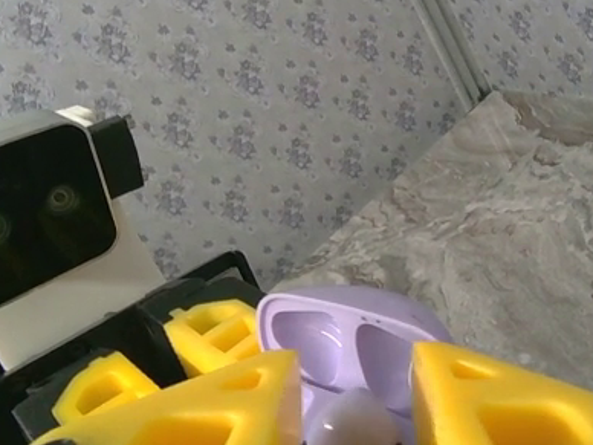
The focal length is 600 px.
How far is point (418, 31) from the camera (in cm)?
91.5
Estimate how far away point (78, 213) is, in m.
0.16
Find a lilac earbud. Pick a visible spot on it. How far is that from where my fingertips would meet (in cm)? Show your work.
Where the fingertips would meet: pixel (355, 373), depth: about 9.3 cm
Lilac earbud: pixel (352, 438), depth: about 9.7 cm
Ahead = object depth - fingertip depth = 9.7 - 9.3 = 0.4 cm
Right of the fingertips: about -0.1 cm
Down from the fingertips: about 1.2 cm
Straight-line distance = sqrt(ahead^2 + right^2 + down^2) = sqrt(0.4^2 + (-0.1)^2 + 1.2^2) = 1.3 cm
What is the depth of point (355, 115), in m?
0.88
